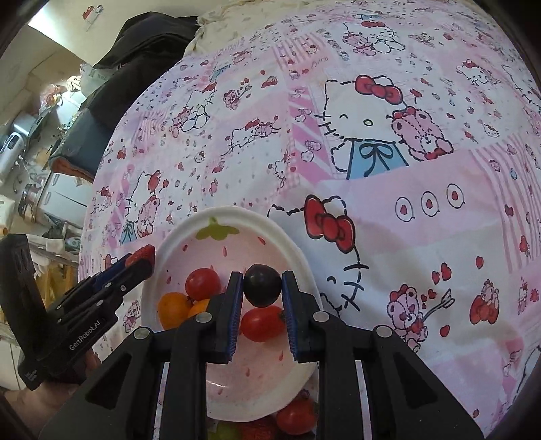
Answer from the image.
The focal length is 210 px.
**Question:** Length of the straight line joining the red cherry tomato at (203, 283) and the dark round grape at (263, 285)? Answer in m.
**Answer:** 0.081 m

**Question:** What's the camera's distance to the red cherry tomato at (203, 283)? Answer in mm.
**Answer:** 173 mm

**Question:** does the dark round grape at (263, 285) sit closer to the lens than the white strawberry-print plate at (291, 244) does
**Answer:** yes

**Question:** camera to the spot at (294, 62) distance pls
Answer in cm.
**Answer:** 23.5 cm

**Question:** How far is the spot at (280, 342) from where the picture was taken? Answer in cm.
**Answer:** 14.6 cm

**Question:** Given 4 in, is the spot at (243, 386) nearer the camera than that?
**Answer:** no

